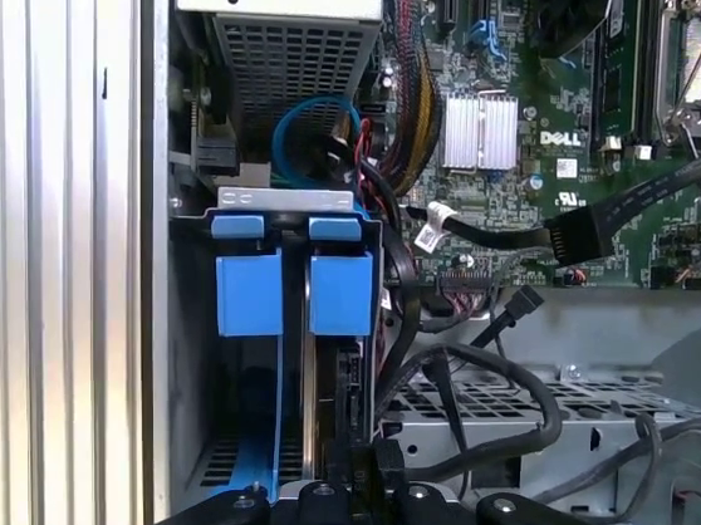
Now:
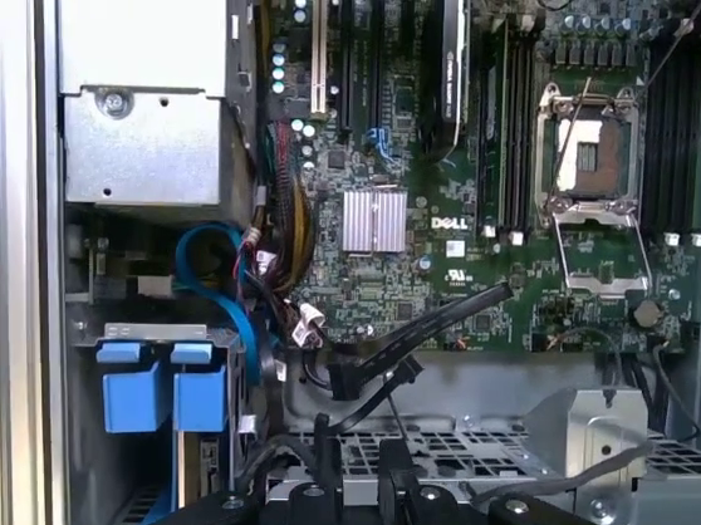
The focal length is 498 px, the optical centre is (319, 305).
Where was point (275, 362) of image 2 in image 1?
[409, 265]
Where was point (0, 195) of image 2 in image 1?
[34, 103]
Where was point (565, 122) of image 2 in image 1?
[695, 21]
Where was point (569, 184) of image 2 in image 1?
[697, 94]
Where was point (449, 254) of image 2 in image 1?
[559, 174]
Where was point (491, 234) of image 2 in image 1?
[617, 146]
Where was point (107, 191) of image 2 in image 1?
[232, 0]
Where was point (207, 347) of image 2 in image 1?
[354, 221]
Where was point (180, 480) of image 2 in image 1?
[306, 405]
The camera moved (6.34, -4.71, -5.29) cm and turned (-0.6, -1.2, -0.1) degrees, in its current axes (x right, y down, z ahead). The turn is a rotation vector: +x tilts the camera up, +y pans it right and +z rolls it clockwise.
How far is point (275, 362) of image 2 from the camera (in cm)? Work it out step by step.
Same point in image 1: (409, 265)
Lens distortion: small
Without the rotation = (409, 265) rotated by (0.6, 1.2, 0.1) degrees = (420, 260)
Parallax in x = 420 - 275 = 145 px
Pixels from centre = 420 - 319 = 101 px
Depth = (focal length * move right - pixels from centre * move ahead) / parallax = (498 * 6.34 - 101 * (-5.29)) / 145 = (3157.32 - (-534.29)) / 145 = 3691.61 / 145 = 25.5 cm
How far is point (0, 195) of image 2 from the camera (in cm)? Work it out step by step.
Same point in image 1: (34, 103)
Lens distortion: small
Without the rotation = (34, 103) rotated by (0.6, 1.2, 0.1) degrees = (47, 99)
Parallax in y = 99 - 195 = -96 px
Pixels from centre = 99 - 305 = -206 px
Depth = (focal length * move down - pixels from centre * move ahead) / parallax = (498 * (-4.71) - (-206) * (-5.29)) / (-96) = (-2345.58 - 1089.74) / (-96) = -3435.32 / (-96) = 35.8 cm
